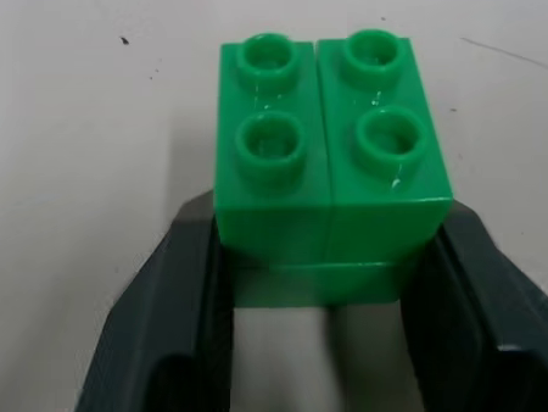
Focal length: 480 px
What distance separates the green cube near 335,162 from the camera? Report lengths in centimeters. Round it. Return JSON.
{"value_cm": 7}
What depth does the camera see the spot at pixel 42,121 at? Report lengths in centimeters. Round it. Return JSON.
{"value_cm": 12}
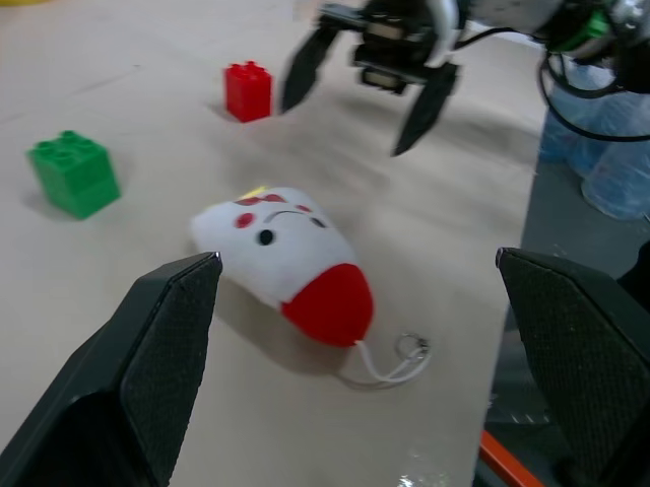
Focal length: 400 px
What distance separates the red cube near 249,90 from the camera? Report lengths in centimeters. Round it. Return JSON.
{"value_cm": 33}
What depth does the camera see the spot at pixel 274,273 at? Report lengths in centimeters. Round it. Return JSON.
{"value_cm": 19}
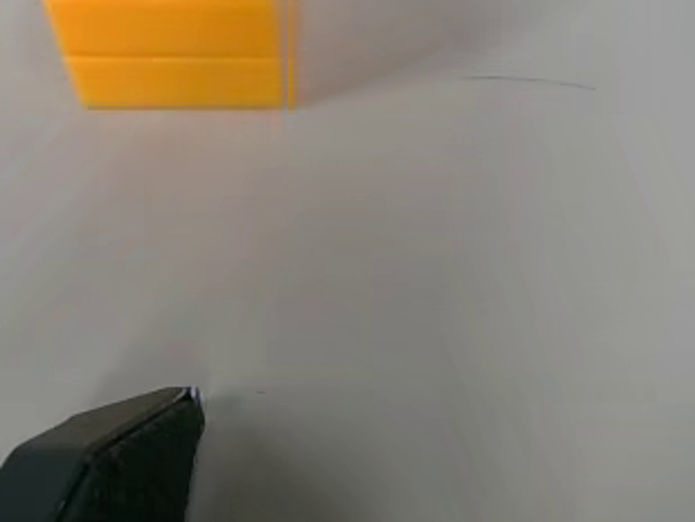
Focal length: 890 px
What distance separates the spot at pixel 43,466 from the camera? Report lengths in centimeters. Round it. Return JSON.
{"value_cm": 7}
What depth does the camera see the spot at pixel 219,284 at? Report lengths in centimeters. Round it. Return JSON.
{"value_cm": 11}
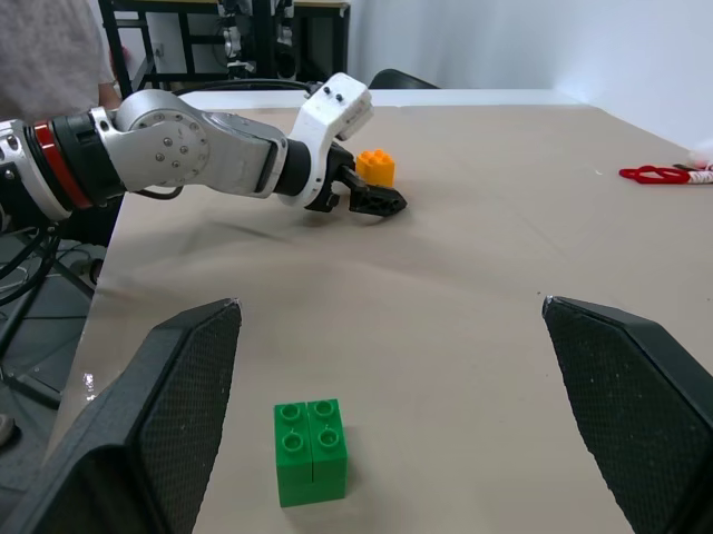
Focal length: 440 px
What distance separates the green cube near 310,450 from the camera? Report lengths in centimeters. Round it. Return JSON.
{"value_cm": 19}
What depth does the camera see the spot at pixel 193,422 at? Report lengths in centimeters. Round it. Return JSON.
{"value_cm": 7}
